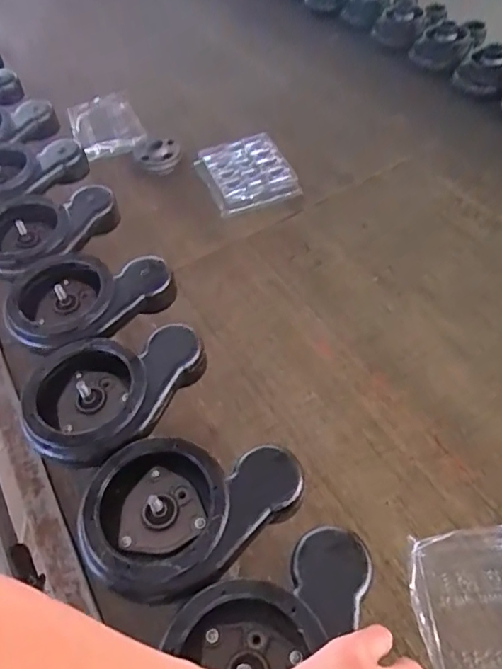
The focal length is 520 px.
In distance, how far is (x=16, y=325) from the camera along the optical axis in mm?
512

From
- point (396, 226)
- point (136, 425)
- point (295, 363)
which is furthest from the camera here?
point (396, 226)

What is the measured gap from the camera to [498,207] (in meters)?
0.869

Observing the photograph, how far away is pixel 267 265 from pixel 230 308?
0.100 metres

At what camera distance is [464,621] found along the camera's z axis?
48.6cm

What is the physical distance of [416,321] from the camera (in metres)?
0.718

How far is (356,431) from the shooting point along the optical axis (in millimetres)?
621

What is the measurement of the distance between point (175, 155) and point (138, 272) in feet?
1.705

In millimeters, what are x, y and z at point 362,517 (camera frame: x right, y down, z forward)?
(120, 197, 556)

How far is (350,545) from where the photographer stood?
14.28 inches

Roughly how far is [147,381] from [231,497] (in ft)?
0.429

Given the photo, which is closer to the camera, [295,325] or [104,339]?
[104,339]

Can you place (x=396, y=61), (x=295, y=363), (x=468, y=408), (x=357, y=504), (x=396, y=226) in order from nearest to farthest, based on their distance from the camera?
(x=357, y=504)
(x=468, y=408)
(x=295, y=363)
(x=396, y=226)
(x=396, y=61)

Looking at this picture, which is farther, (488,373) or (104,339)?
(488,373)

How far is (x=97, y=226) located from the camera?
633 millimetres

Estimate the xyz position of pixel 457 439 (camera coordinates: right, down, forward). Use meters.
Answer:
(0.237, 0.122, 0.601)

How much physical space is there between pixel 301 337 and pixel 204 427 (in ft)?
0.609

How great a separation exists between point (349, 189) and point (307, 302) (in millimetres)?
273

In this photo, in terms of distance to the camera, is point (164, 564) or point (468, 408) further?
point (468, 408)

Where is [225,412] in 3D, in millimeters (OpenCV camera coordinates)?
(-32, 99, 657)

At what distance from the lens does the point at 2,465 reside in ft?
2.005

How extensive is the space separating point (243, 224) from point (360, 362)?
1.056 ft

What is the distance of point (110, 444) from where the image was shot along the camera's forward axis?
0.429 meters
